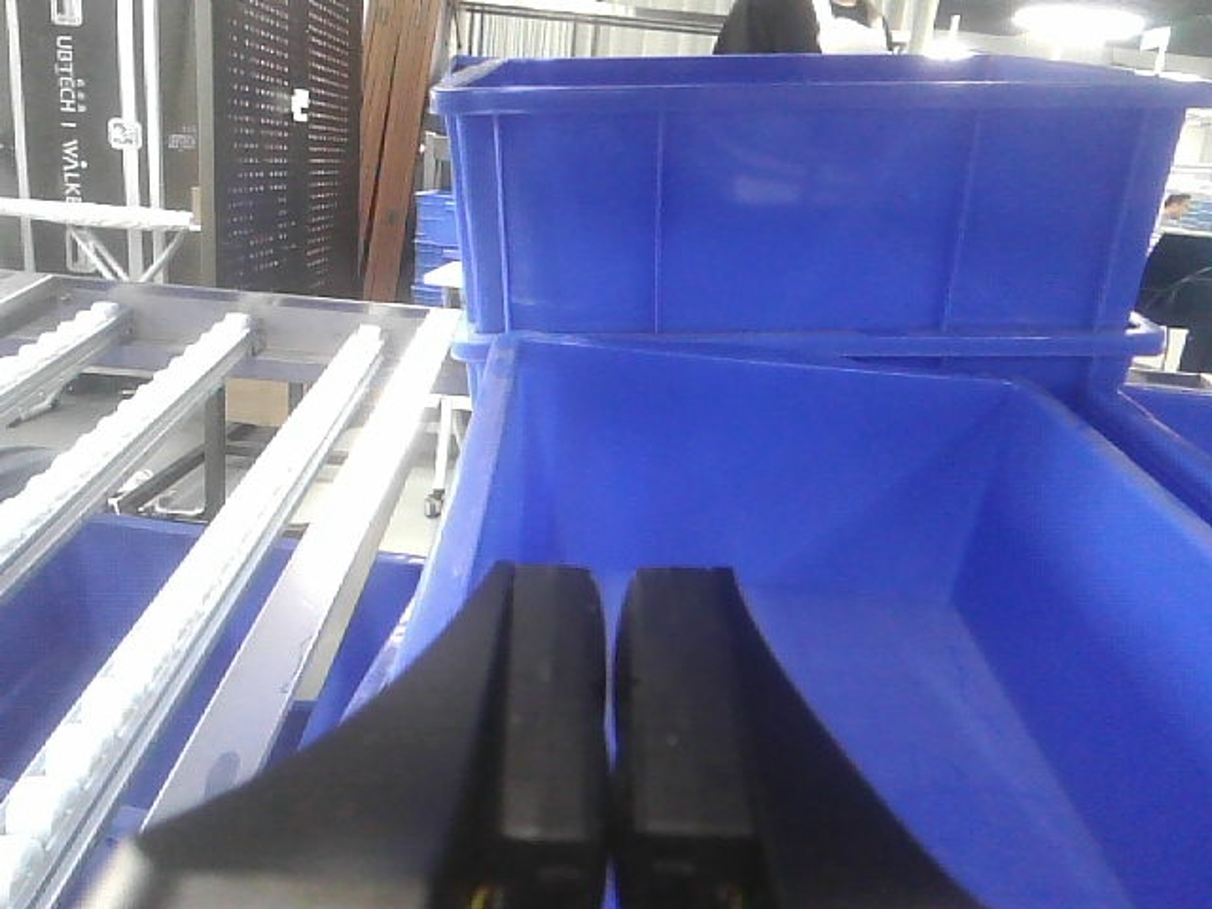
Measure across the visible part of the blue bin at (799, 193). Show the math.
Real size ≈ 44.0 cm
Endpoints: (457, 195), (1162, 191)
Apparent size = sqrt((1162 - 457)^2 + (195 - 191)^2) = 705 px
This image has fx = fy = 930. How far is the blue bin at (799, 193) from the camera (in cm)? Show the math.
Distance from the camera = focal length * real size / apparent size = 930 * 44.0 / 705 = 58.0 cm
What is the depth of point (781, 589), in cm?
65.8
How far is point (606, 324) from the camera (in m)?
0.627
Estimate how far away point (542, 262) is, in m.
0.611
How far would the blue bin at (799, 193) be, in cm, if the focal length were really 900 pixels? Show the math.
Distance from the camera = focal length * real size / apparent size = 900 * 44.0 / 705 = 56.2 cm
